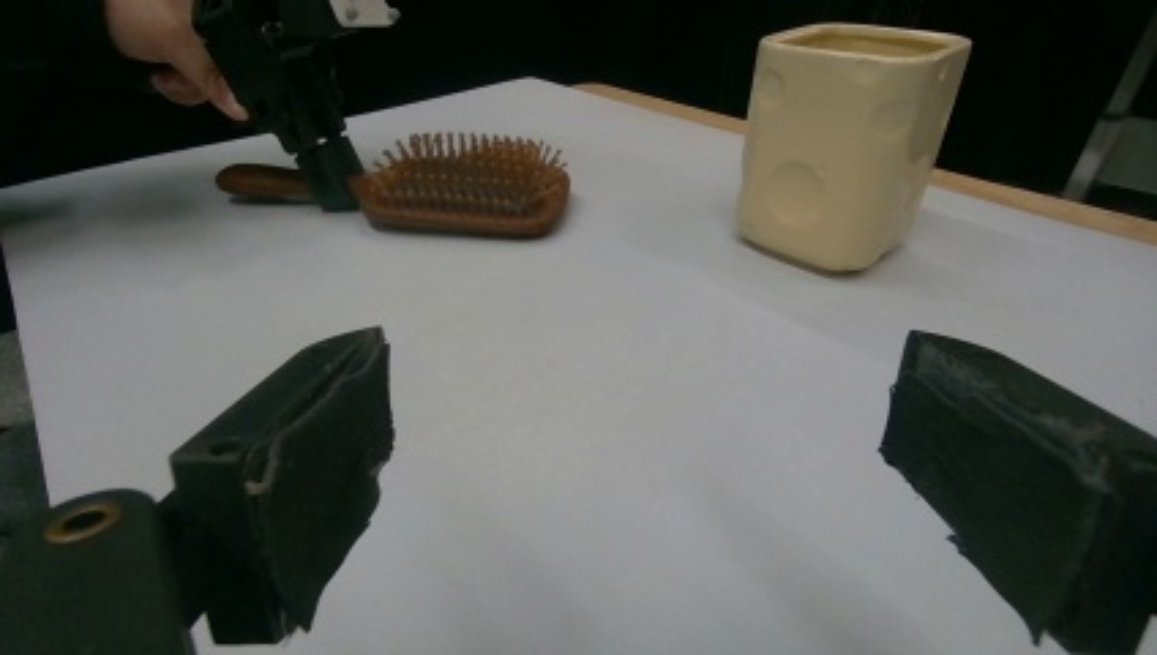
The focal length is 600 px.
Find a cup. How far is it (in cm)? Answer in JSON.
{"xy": [844, 135], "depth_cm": 27.3}
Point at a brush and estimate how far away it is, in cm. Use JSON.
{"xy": [465, 186], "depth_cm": 35.8}
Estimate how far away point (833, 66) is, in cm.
26.4
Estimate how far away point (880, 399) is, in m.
0.239
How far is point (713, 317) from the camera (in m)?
0.289
